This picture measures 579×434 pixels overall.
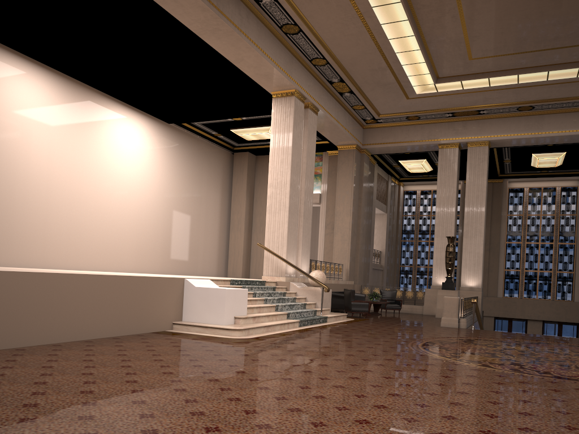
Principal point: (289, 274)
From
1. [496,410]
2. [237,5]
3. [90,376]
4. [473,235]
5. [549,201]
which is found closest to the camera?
[496,410]

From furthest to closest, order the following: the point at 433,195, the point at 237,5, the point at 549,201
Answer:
1. the point at 433,195
2. the point at 549,201
3. the point at 237,5

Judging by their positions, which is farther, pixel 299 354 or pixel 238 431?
pixel 299 354

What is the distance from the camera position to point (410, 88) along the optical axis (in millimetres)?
15843

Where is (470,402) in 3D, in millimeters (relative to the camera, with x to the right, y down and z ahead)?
(1687, 1192, 4639)

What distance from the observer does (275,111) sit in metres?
14.2

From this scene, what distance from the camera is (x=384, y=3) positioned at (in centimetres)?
1111

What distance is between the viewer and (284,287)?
13.7 m

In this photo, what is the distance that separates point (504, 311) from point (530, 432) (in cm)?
2122

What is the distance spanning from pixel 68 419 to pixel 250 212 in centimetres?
1846

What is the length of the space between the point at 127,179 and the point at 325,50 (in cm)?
736

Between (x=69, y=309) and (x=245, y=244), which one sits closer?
(x=69, y=309)

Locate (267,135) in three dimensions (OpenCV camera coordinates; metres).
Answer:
(-0.83, -5.13, 18.49)

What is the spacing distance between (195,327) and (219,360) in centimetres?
289

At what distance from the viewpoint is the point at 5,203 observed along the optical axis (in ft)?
40.3

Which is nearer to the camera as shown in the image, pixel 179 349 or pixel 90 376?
pixel 90 376

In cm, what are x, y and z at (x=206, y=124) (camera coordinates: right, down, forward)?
(-303, -545, 1808)

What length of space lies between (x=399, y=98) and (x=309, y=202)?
16.5 ft

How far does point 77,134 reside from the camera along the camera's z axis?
1419 centimetres

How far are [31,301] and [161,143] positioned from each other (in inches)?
477

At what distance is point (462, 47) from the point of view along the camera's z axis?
13245mm

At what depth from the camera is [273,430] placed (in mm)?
3459

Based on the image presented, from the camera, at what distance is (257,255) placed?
851 inches
